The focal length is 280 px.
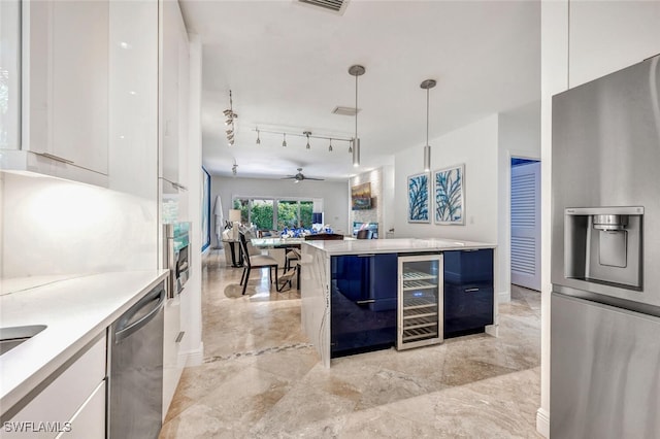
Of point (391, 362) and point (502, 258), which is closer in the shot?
point (391, 362)

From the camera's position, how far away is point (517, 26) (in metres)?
2.01

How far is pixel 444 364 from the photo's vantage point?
2189 millimetres

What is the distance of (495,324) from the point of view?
8.88 ft

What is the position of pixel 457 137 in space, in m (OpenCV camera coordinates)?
(1.97, -1.27, 4.30)

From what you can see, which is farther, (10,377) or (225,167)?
(225,167)

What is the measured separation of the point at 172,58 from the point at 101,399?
1699 mm

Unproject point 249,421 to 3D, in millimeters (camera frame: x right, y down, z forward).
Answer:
(-460, 1151, 1577)

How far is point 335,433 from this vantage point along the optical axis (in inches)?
58.9

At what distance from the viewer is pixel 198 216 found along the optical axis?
2271 mm

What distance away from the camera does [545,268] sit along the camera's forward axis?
1464 mm

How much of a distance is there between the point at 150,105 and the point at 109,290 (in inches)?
36.2

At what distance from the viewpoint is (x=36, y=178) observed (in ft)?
4.34

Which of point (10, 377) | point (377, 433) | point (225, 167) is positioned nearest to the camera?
point (10, 377)

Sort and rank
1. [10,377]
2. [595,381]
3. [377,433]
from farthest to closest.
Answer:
[377,433]
[595,381]
[10,377]

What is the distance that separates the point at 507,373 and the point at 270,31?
309 centimetres

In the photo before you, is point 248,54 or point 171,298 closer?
point 171,298

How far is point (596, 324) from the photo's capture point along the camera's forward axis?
1.04 m

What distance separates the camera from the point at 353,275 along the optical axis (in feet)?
7.24

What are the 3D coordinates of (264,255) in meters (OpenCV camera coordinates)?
(-1.17, 0.63, 4.94)

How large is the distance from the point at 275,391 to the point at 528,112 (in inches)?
165

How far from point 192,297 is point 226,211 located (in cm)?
805

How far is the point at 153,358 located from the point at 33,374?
0.80m
